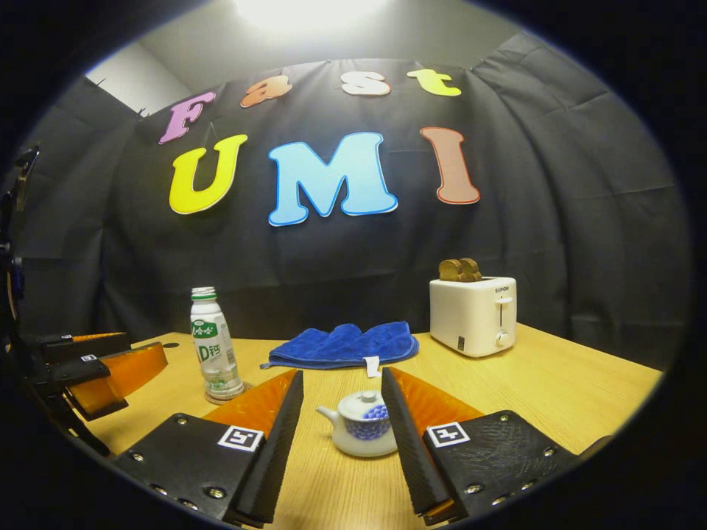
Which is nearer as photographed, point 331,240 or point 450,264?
point 450,264

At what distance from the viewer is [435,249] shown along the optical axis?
1.860ft

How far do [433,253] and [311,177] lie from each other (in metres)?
0.380

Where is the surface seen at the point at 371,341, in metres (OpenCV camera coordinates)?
(0.035, 0.159, 0.415)

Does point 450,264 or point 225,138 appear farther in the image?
point 225,138

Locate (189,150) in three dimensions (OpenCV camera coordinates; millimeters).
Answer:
(-554, -461, 578)

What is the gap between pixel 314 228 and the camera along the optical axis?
56.4 centimetres

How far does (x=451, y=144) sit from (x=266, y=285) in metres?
0.711

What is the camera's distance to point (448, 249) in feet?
1.862

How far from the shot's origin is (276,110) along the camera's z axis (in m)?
0.610

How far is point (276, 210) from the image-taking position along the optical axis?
0.565 meters

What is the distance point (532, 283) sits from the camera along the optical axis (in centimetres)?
49.1

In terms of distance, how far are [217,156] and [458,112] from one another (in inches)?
33.15

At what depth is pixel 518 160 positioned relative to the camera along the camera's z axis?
1.706ft

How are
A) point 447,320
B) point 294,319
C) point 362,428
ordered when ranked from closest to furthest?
point 362,428, point 447,320, point 294,319

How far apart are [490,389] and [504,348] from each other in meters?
0.131

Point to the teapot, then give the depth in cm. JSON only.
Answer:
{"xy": [364, 433], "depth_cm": 14.2}

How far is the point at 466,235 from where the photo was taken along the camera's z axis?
57.1 centimetres
